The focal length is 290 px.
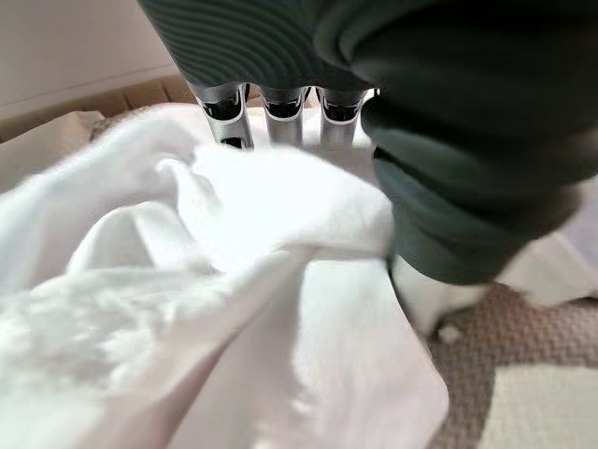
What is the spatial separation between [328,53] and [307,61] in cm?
1.9

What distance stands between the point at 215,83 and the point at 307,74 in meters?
0.030

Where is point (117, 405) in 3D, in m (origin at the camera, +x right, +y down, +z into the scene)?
(-0.061, 0.053, 0.094)

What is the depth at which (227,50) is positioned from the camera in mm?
80

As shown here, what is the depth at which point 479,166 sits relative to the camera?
2.27 inches

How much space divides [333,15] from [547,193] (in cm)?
5.8

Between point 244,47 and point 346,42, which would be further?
point 244,47

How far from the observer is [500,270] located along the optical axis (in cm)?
8.2

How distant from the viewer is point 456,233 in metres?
0.073

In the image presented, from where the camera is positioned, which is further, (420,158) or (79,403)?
(79,403)

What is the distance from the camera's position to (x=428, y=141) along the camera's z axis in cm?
6.1

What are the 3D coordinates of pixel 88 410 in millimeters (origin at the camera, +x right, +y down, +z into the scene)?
(-69, 53, 92)

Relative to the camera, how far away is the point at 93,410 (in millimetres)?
93

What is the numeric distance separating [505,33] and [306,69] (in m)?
0.052

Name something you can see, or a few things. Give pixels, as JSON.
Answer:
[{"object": "bunched white cloth", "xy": [234, 280]}]

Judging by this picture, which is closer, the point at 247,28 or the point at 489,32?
the point at 489,32

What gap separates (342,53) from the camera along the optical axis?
2.36 inches

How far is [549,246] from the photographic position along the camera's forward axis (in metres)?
0.111
